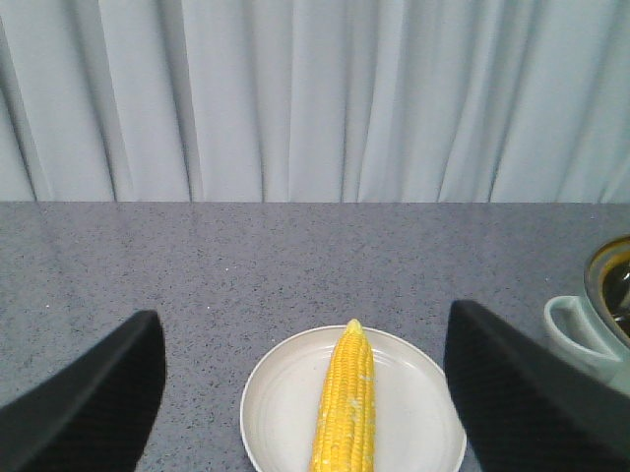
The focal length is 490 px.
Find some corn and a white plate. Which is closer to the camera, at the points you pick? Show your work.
Corn: at (345, 435), depth ≈ 37.9 cm
White plate: at (420, 438), depth ≈ 42.7 cm
Depths: 37.9 < 42.7
Closer to the camera: corn
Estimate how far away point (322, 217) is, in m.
0.76
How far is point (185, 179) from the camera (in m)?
0.79
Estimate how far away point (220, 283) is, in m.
0.62
